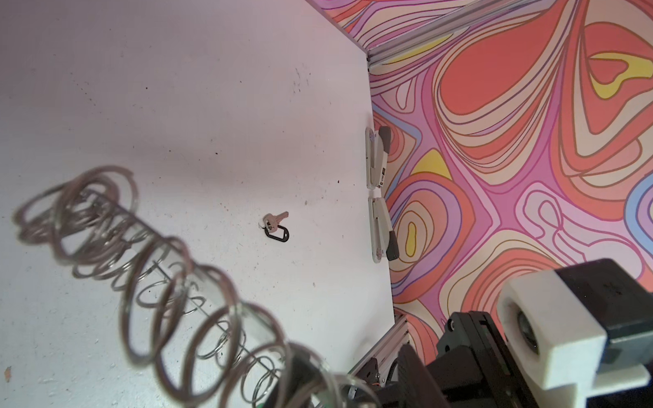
What's the 3D distance pixel (476, 296) to pixel (585, 168) (inches)? -> Going straight from pixel (476, 296) to pixel (585, 168) covers 14.3 inches.
Would pixel (36, 295) be farther from the viewpoint than pixel (494, 181)? True or false? -> False.
Would pixel (585, 168) be more than 10 inches from the camera in this shot? True or false? -> True.
How far is pixel (36, 295) away from pixel (494, 181) (inches)? -> The Euclidean distance from pixel (36, 295) to pixel (494, 181) measures 30.3 inches.
is pixel (55, 55) further away than 4.9 inches from cam
True or false? -> True.
What is the distance between the camera and pixel (547, 38) (inches)? -> Looking through the camera, pixel (547, 38) is about 22.9 inches away.
